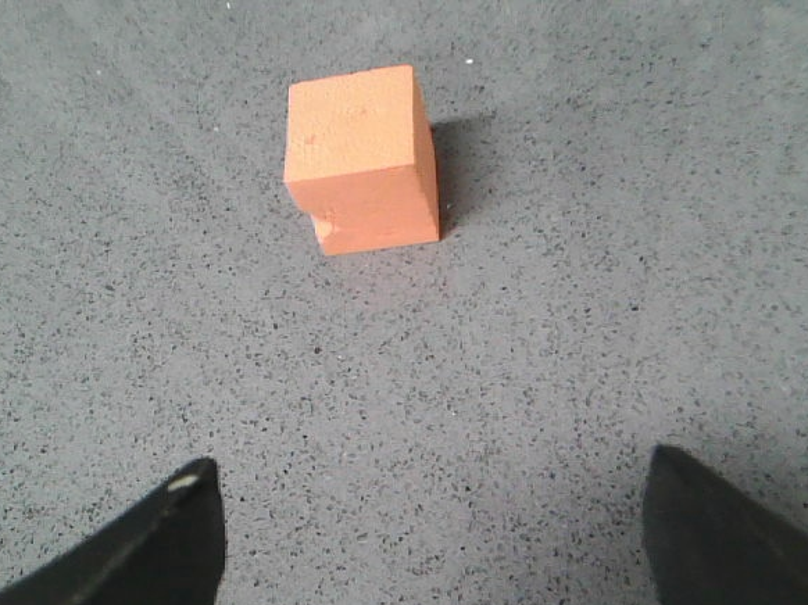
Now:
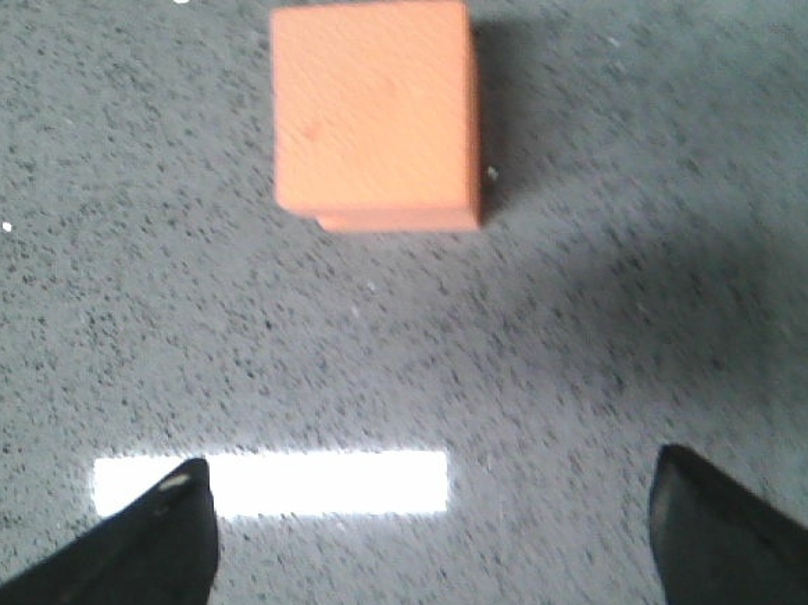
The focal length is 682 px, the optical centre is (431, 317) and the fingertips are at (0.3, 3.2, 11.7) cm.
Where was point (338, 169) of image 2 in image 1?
[326, 158]
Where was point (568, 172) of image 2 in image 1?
[504, 198]
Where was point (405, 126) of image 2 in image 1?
[373, 128]
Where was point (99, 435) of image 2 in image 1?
[125, 427]
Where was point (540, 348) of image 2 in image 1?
[492, 315]
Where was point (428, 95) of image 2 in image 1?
[388, 111]
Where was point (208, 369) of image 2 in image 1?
[224, 364]
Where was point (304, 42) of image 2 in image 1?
[309, 96]
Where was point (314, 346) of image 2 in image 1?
[310, 336]
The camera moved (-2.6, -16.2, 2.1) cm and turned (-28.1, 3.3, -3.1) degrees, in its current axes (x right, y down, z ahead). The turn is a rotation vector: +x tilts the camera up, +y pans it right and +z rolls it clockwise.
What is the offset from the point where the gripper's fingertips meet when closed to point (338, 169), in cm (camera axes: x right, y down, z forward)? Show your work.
In image 1: (326, 158)
Lens distortion: small
Without the rotation = (326, 158) rotated by (28.1, -3.3, 3.1) degrees = (269, -296)
Disparity in y = -296 − 169 = -465 px
Pixels from centre = -296 − 317 = -613 px
Depth = (focal length × move down − pixels from centre × move ahead) ÷ disparity = (682 × (-16.2) − (-613) × 2.1) ÷ (-465) = (-11048.4 − (-1287.3)) ÷ (-465) = -9761.1 ÷ (-465) = 21.0 cm
Right of the camera = (x − centre x) × depth ÷ focal length = (338 − 431) × 21.0 ÷ 682 = -2.9 cm
Down from the camera = (y − centre y) × depth ÷ focal length = (169 − 317) × 21.0 ÷ 682 = -4.6 cm
Offset = (right, down, depth) − fingertips = (-2.9, -4.6, 21.0) − (0.3, 3.2, 11.7) = (-3.2, -7.8, 9.3) cm
Would the fingertips close on that exact spot? no
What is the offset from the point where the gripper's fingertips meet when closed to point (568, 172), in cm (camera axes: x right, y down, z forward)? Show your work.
In image 1: (504, 198)
Lens distortion: small
Without the rotation = (504, 198) rotated by (28.1, -3.3, 3.1) degrees = (495, -209)
Disparity in y = -209 − 172 = -381 px
Pixels from centre = -209 − 317 = -526 px
Depth = (focal length × move down − pixels from centre × move ahead) ÷ disparity = (682 × (-16.2) − (-526) × 2.1) ÷ (-381) = (-11048.4 − (-1104.6)) ÷ (-381) = -9943.8 ÷ (-381) = 26.1 cm
Right of the camera = (x − centre x) × depth ÷ focal length = (568 − 431) × 26.1 ÷ 682 = 5.2 cm
Down from the camera = (y − centre y) × depth ÷ focal length = (172 − 317) × 26.1 ÷ 682 = -5.5 cm
Offset = (right, down, depth) − fingertips = (5.2, -5.5, 26.1) − (0.3, 3.2, 11.7) = (4.9, -8.7, 14.4) cm
Would the fingertips close on that exact spot? no
